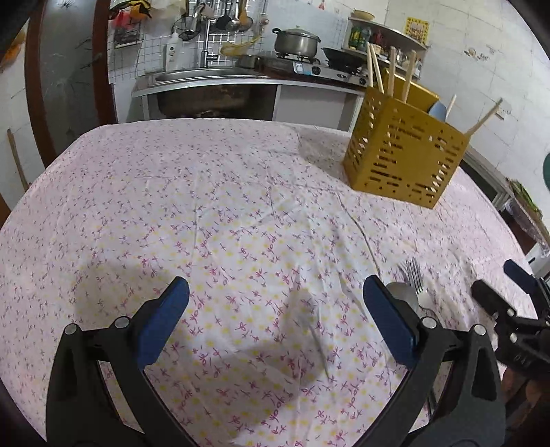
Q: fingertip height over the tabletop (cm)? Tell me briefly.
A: The tips are 2.7 cm up.
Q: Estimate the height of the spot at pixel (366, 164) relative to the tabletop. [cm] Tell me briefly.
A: Its height is 3.6 cm.
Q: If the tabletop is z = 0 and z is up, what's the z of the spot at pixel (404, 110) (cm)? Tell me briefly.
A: Its height is 11.8 cm.
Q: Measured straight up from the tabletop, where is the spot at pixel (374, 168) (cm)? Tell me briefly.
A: It's 3.4 cm up.
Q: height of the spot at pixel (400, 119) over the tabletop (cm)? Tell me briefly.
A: Its height is 10.5 cm.
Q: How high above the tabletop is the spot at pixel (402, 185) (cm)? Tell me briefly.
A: It's 2.2 cm up.
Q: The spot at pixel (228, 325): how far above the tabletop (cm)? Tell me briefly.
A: It's 0.0 cm up.
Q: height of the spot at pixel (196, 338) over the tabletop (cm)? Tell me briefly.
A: It's 0.0 cm up.
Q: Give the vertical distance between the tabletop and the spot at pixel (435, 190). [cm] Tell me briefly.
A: Its height is 3.0 cm.
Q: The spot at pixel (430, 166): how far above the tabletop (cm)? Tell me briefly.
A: Its height is 6.3 cm.
